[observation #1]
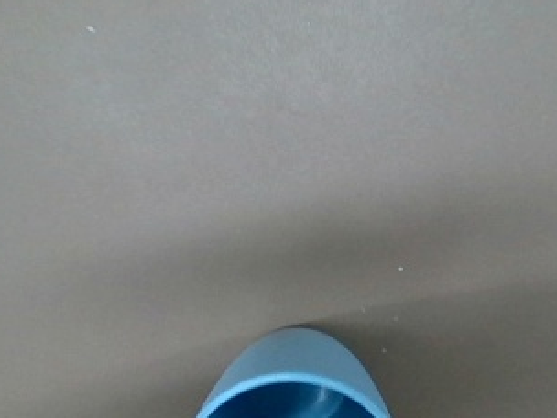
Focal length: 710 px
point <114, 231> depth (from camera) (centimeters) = 34
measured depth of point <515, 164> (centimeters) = 33
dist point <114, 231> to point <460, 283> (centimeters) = 16
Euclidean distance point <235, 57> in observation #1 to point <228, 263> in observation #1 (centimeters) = 9
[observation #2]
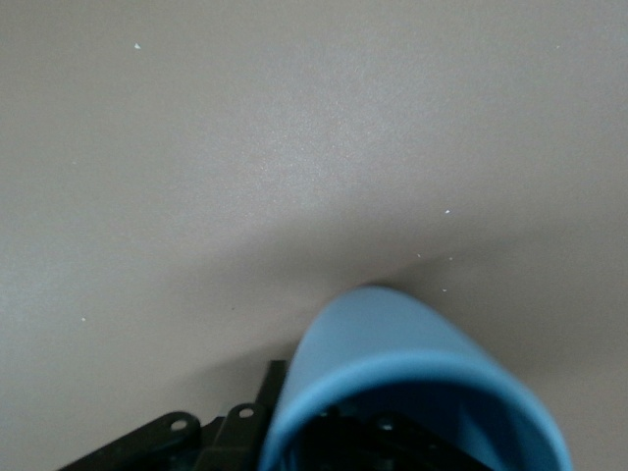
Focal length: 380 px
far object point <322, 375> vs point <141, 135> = point <141, 135>
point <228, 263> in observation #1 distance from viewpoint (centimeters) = 34
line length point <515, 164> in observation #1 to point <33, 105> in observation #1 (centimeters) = 22
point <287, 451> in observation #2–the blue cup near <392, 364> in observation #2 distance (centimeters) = 4
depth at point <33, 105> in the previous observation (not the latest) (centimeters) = 33
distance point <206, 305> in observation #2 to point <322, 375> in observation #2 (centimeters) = 9
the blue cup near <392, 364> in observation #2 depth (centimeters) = 12
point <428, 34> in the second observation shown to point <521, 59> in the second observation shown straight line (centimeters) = 4
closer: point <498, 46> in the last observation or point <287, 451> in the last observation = point <287, 451> in the last observation
